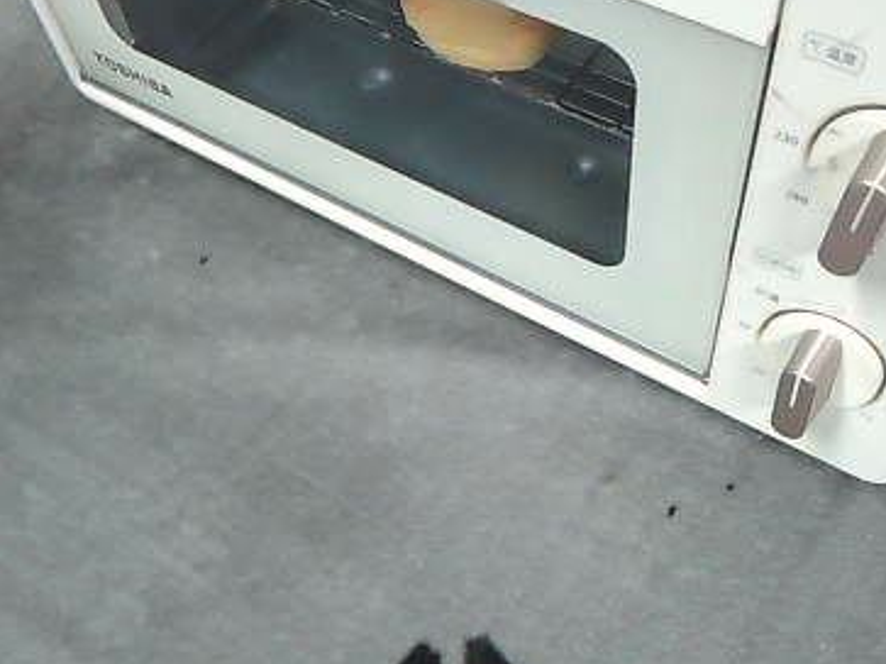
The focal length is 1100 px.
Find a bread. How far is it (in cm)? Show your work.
Position in the image: (479, 32)
Endpoints: (400, 3), (541, 58)
Size in pixels = sqrt((541 - 400)**2 + (58 - 3)**2) = 151 px
Physical size ~ 4.8 cm
Depth = focal length * physical size / size in pixels = 1100 * 4.8 / 151 = 35.0 cm
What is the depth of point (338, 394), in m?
0.415
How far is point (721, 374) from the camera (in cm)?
35.3
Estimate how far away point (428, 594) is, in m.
0.370
